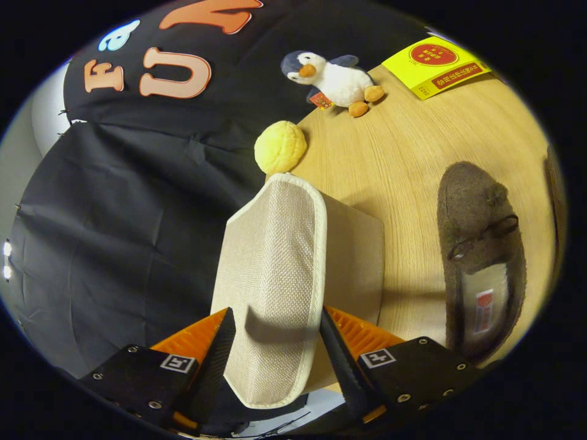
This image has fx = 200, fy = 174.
> Which sits further from the lens, the point at <196, 327> or the wooden table at <403, 153>?
the wooden table at <403, 153>
> depth of the yellow bumpy ball at <280, 146>
roughly 19.9 inches
> I want to know how far the point at <367, 330> is from the camera.
roughly 3.9 inches
> Tell me how far into the scene the point at <323, 190> sits, measured from the camera.
roughly 16.1 inches
> What depth would a depth sensor at the camera report for the point at <423, 138>?
roughly 9.0 inches
